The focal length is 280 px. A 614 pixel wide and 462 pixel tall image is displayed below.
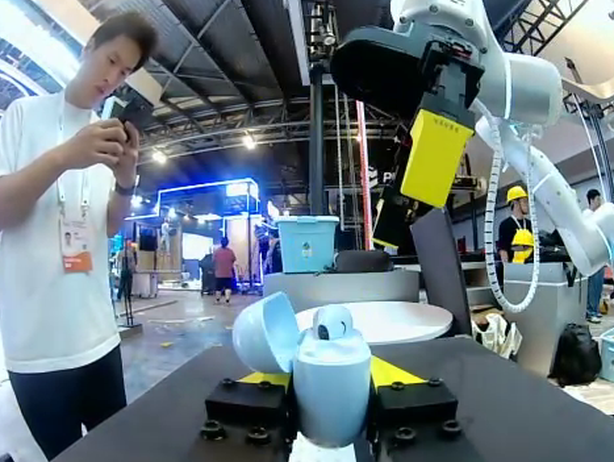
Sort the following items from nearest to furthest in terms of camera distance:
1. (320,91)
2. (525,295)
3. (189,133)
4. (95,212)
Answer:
(95,212) → (525,295) → (320,91) → (189,133)

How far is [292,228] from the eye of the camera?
1554mm

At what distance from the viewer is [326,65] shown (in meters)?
2.968

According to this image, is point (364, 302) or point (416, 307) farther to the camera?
point (364, 302)

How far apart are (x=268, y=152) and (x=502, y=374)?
7.248 m

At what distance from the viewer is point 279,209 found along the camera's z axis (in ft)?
22.826

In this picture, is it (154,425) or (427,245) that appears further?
(427,245)

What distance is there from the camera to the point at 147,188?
6.860m

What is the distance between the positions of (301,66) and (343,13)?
1.255 m

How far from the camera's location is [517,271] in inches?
64.87

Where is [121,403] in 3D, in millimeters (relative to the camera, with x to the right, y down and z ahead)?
(-500, 429, 496)

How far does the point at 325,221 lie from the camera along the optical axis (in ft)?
5.076

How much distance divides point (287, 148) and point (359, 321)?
6.663 meters

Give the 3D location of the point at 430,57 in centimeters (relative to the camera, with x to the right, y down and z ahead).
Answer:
(8.2, -12.4, 15.2)

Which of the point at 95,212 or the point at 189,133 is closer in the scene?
the point at 95,212

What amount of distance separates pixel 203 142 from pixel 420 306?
7.018 metres

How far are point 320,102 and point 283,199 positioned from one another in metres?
4.130

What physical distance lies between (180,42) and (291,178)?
169.91 inches

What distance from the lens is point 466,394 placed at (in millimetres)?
316

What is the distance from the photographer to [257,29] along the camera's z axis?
12.417ft

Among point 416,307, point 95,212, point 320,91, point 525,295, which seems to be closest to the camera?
point 95,212

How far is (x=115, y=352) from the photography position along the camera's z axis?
0.529 meters

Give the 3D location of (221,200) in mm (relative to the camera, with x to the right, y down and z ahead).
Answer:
(-2201, -795, 6883)
